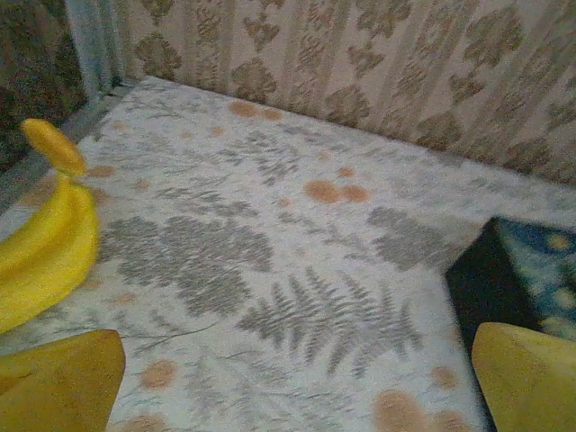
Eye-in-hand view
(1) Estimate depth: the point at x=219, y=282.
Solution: About 0.302 meters.
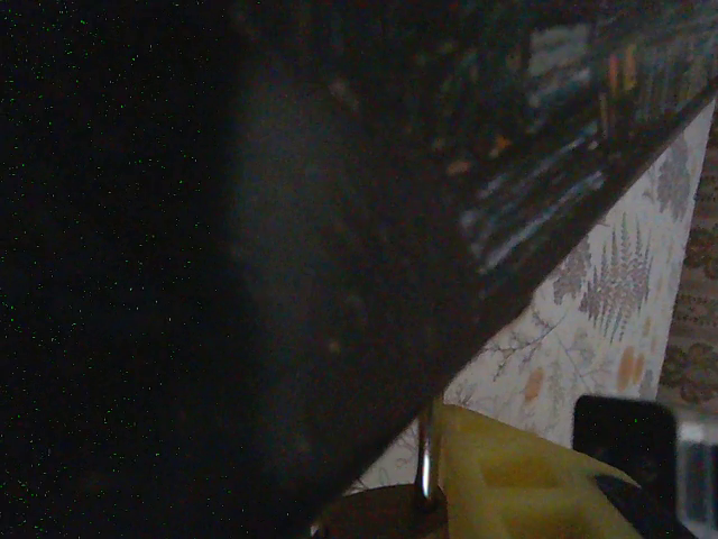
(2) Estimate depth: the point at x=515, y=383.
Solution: About 0.230 meters.
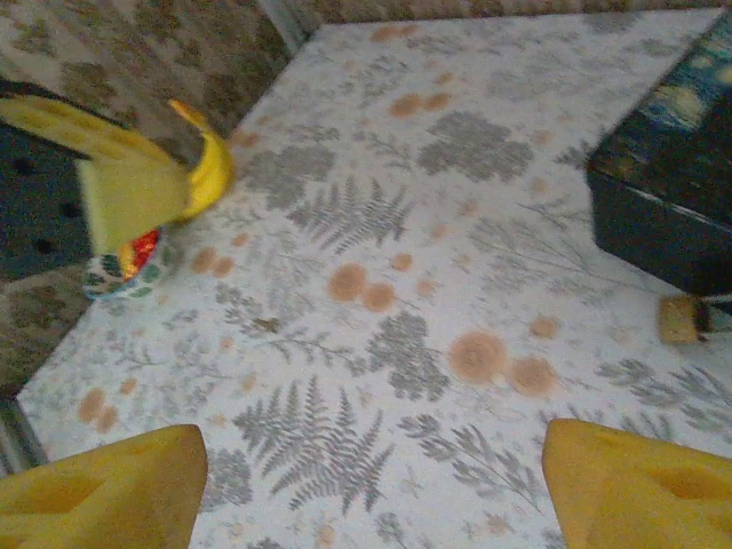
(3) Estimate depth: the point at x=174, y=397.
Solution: About 0.448 meters.
